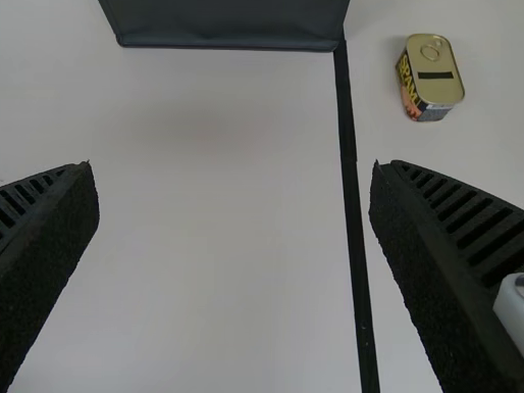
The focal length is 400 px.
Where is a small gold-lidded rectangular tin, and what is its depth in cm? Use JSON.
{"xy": [428, 74], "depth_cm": 46.6}
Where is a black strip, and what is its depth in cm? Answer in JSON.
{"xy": [367, 356], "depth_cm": 38.2}
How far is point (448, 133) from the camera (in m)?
0.485
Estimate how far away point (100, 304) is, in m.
0.396
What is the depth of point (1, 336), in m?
0.070
